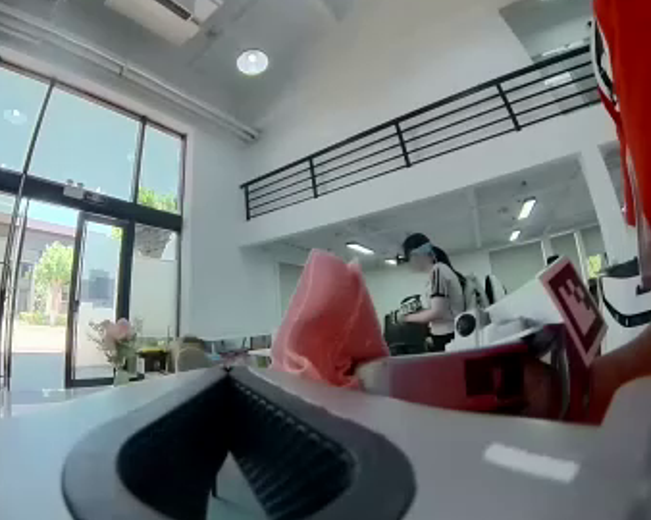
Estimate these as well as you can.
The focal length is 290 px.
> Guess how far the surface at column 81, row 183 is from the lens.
About 309.7 centimeters
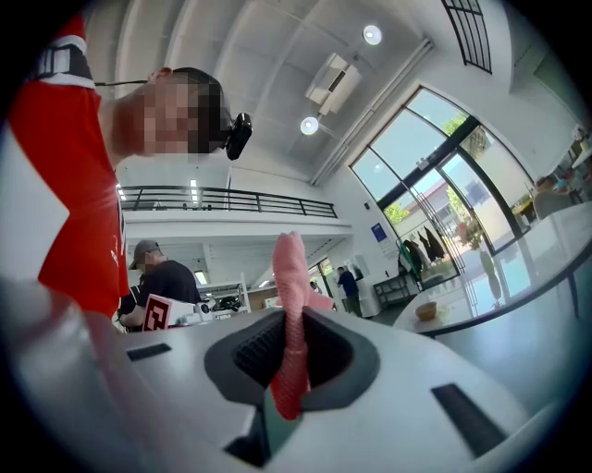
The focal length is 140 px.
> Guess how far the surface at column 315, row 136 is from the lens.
About 448.3 centimeters
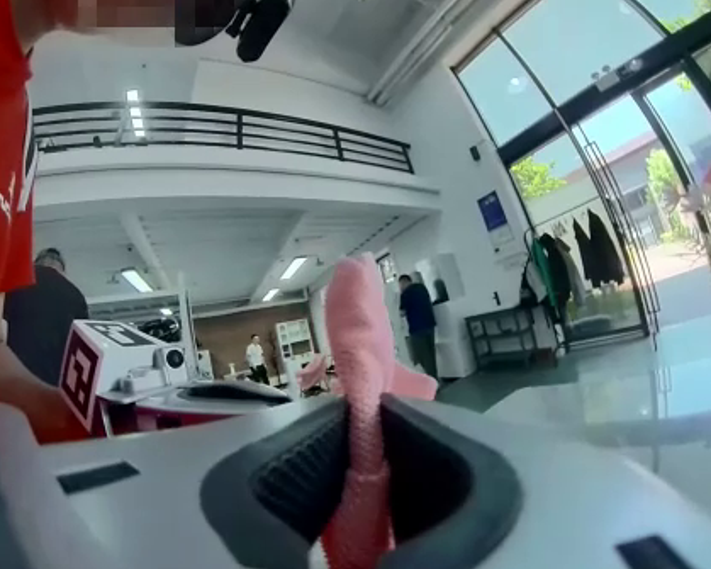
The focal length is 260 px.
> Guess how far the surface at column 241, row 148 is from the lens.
About 252.3 centimeters
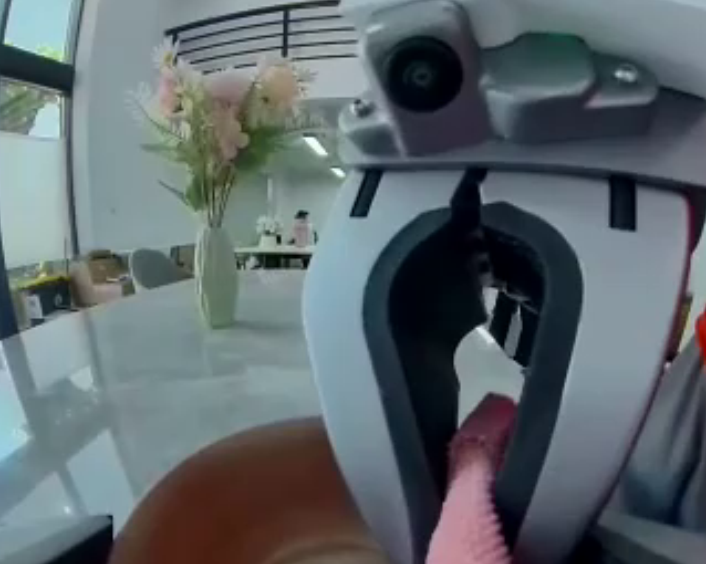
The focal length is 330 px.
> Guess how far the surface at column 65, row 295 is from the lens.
About 267.0 centimeters
